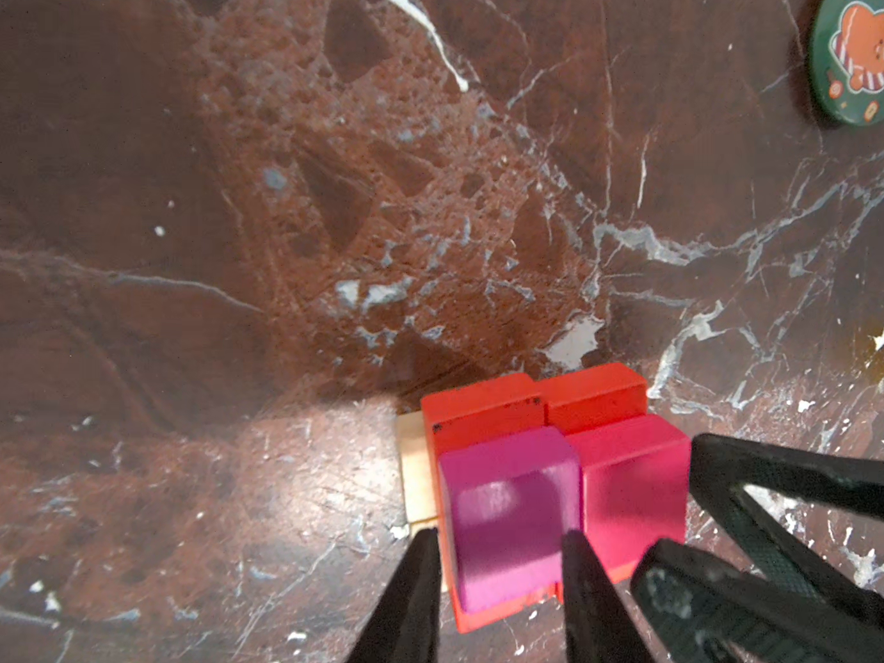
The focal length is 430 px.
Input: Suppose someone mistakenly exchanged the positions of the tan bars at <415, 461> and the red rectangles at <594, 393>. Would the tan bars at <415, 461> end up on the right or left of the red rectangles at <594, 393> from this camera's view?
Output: right
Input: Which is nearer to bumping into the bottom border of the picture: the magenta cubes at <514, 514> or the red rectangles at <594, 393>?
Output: the magenta cubes
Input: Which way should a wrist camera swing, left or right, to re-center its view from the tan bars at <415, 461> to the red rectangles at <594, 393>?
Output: right
